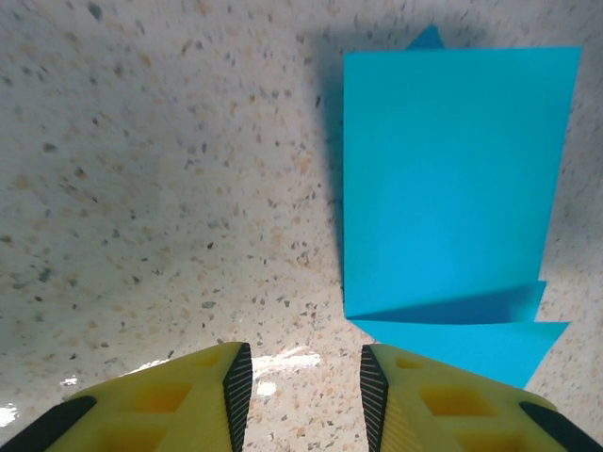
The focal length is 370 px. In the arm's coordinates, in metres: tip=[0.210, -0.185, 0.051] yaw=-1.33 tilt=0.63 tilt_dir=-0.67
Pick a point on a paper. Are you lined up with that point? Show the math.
Paper: at (455, 132)
Where the gripper would land if lowered vertically: (247, 311)
Offset right in the image ≈ 0.073 m
Offset up in the image ≈ 0.064 m
Image right, in the arm's axes = (cos(yaw), sin(yaw)) = (cos(-1.33), sin(-1.33)) = (0.238, -0.971)
Image up, in the arm's axes = (-sin(yaw), cos(yaw)) = (0.971, 0.238)
Move = offset right × image right + offset up × image up = 0.073 × (0.238, -0.971) + 0.064 × (0.971, 0.238) = (0.080, -0.056) m
Target = tip + move = (0.210, -0.185) + (0.080, -0.056) = (0.290, -0.241) m
Distance to move = √(0.080² + (-0.056)²) = 0.098 m
Lined up (within 0.02 m)? 0.098 ≥ 0.02, so no
